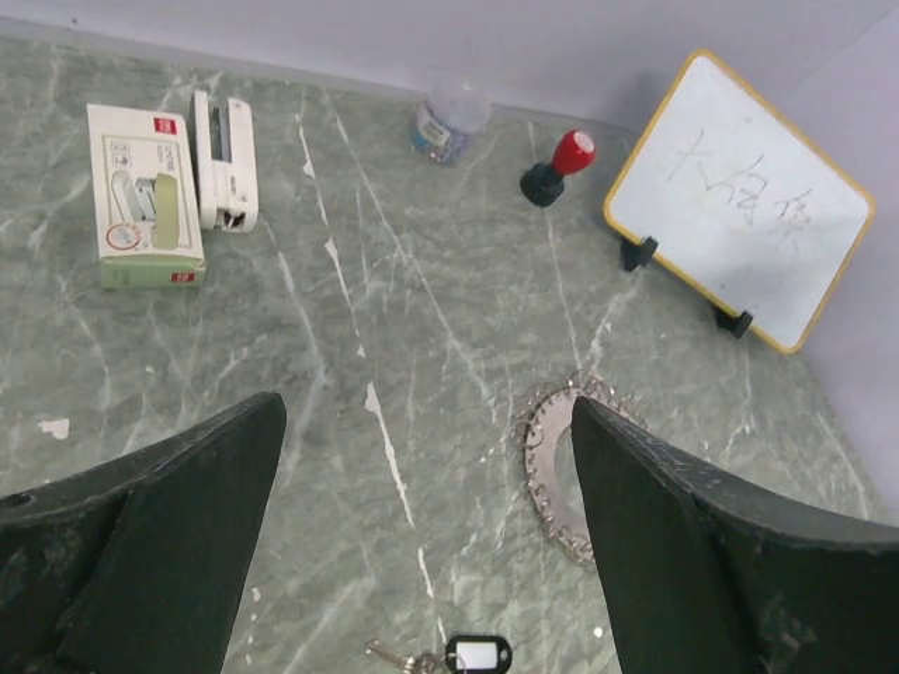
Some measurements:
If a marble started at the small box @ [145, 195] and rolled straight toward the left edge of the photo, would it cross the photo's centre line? no
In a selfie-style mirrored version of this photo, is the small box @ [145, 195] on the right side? yes
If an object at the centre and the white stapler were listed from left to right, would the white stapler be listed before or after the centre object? before
